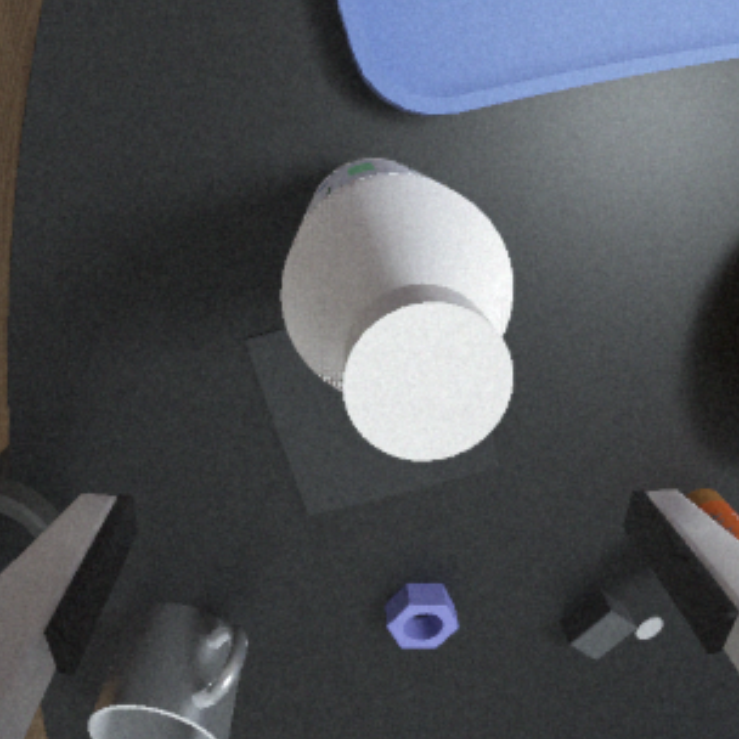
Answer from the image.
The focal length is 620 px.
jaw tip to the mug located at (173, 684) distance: 29 centimeters
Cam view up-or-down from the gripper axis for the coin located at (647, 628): down
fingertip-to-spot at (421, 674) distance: 37 centimeters
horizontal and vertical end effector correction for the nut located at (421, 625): right 5 centimeters; down 23 centimeters
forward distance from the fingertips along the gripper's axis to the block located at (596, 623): 19 centimeters
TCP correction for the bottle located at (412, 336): right 0 centimeters; up 3 centimeters
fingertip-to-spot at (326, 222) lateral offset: left 1 centimeter
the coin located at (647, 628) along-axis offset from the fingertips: 21 centimeters
